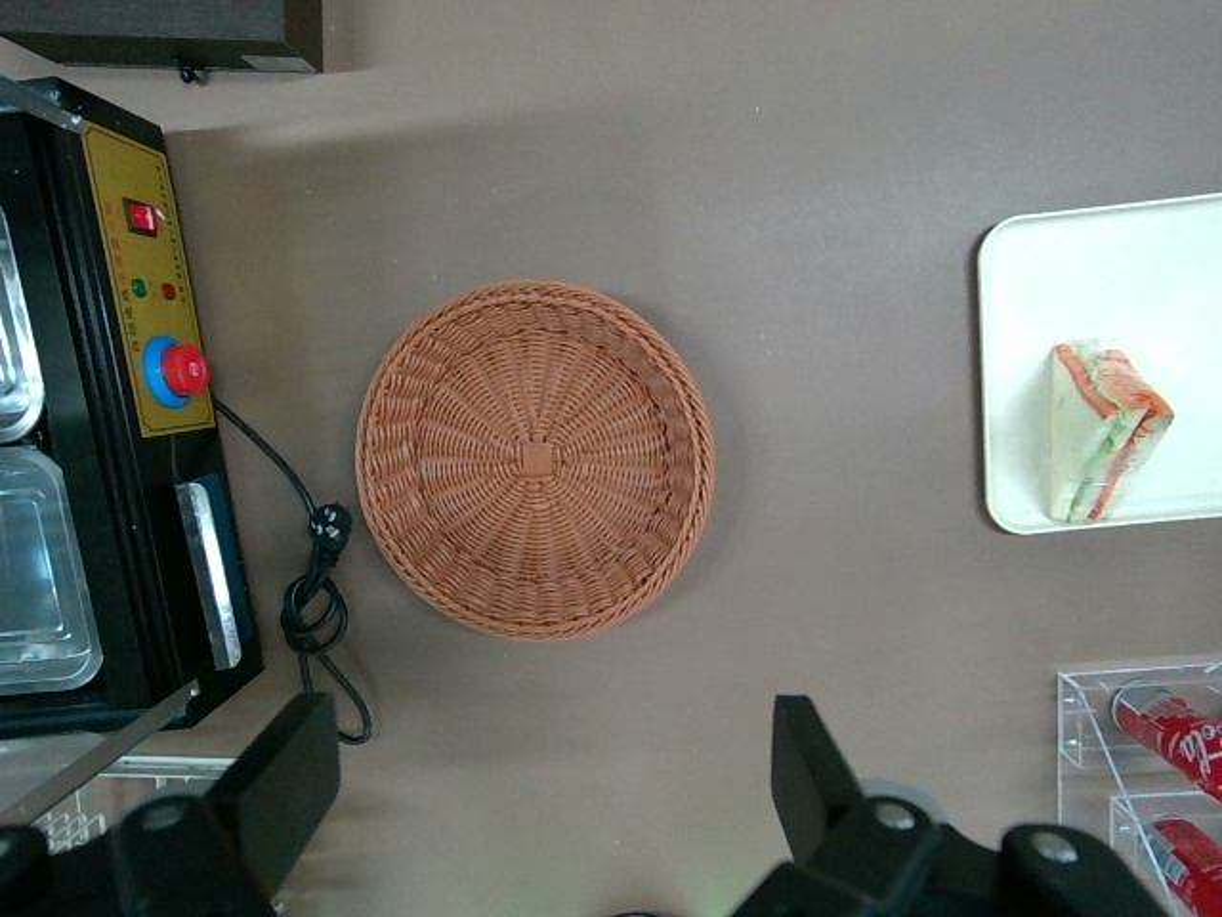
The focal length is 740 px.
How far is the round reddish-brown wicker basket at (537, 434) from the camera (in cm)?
60.4
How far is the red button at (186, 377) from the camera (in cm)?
58.3
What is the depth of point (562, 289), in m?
0.571
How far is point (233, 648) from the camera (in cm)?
58.6
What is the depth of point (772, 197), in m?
0.610
